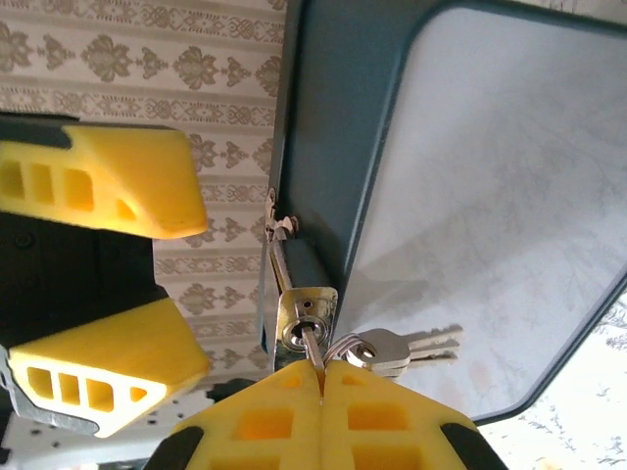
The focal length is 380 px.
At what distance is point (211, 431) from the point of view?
6.2cm

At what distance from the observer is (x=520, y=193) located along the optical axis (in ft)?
0.36

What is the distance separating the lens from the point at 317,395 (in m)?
0.07

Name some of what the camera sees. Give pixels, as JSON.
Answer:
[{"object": "key", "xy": [313, 351]}]

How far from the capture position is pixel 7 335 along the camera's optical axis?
12.9 centimetres

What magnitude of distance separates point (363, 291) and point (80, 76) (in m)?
0.67

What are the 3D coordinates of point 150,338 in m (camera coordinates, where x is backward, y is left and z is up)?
(-0.128, 0.056, -0.035)

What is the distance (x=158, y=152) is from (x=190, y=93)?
1.987 feet

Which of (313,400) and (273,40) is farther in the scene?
(273,40)

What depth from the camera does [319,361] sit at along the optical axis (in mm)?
88

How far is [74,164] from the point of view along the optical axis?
97mm

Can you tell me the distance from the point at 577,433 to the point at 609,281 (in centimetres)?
7.4

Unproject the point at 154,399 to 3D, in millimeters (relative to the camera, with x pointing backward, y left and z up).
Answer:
(-109, 47, -47)

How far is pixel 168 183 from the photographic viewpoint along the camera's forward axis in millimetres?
103

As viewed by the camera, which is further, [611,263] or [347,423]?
[611,263]

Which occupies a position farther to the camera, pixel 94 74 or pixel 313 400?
pixel 94 74

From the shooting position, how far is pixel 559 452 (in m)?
0.18

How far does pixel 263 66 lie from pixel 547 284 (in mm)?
643
